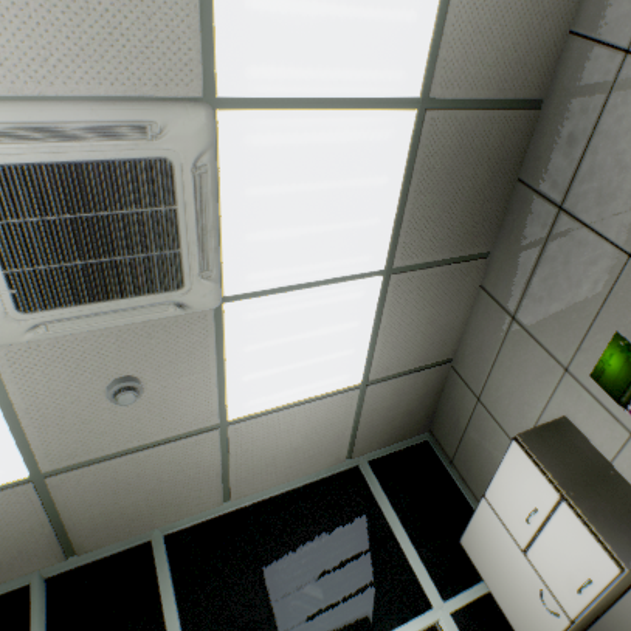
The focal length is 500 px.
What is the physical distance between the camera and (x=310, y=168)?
2313mm

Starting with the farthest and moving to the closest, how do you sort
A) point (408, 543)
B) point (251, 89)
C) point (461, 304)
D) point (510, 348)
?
point (408, 543), point (461, 304), point (510, 348), point (251, 89)

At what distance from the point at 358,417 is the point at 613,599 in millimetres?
1949

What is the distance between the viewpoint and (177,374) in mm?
2839

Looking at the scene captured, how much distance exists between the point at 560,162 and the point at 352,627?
3.14 metres

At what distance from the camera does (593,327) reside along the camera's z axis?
2.57m

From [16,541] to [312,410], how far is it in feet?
6.16

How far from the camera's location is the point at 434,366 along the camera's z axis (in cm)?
383

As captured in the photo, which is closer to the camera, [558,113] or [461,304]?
[558,113]

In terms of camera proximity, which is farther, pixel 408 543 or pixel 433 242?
pixel 408 543

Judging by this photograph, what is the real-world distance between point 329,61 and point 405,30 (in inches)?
14.5

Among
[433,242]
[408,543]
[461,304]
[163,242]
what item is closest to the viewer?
[163,242]

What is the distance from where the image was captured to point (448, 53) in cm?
218

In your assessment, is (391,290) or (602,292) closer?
(602,292)

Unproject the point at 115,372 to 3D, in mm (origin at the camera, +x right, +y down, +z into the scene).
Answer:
(-995, 282, 2669)

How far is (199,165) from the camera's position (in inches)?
80.7

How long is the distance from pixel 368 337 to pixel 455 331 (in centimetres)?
78

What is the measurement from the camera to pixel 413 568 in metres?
3.58

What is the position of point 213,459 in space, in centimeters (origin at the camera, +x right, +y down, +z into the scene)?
(-66, 95, 346)

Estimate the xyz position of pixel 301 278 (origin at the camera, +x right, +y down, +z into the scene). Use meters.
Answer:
(-0.06, -0.21, 2.73)

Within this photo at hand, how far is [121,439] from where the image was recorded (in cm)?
300

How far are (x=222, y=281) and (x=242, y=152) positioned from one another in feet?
2.26

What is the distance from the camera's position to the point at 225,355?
2.90m
